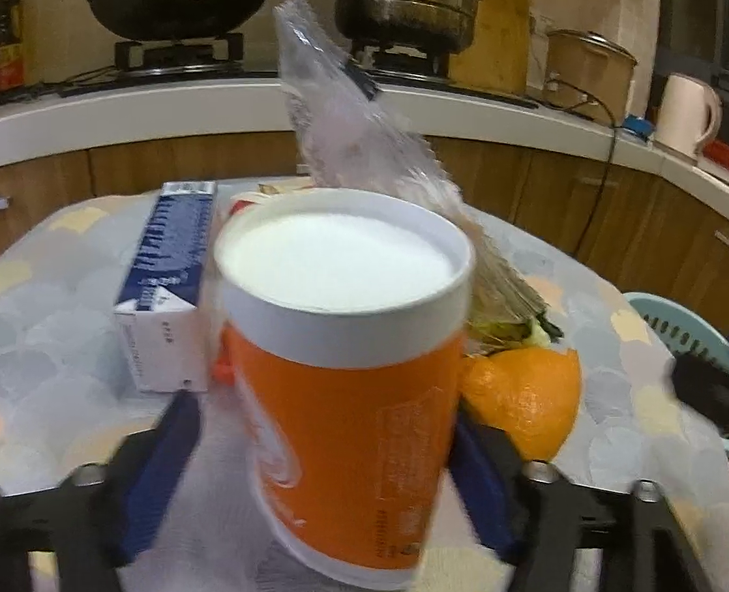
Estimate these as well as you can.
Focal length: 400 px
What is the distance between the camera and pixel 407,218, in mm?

96

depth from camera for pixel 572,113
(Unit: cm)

84.1

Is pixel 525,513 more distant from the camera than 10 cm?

No.

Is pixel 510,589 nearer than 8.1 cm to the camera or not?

Yes.

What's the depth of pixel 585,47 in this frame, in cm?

76.7

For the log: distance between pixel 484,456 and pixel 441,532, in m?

0.084

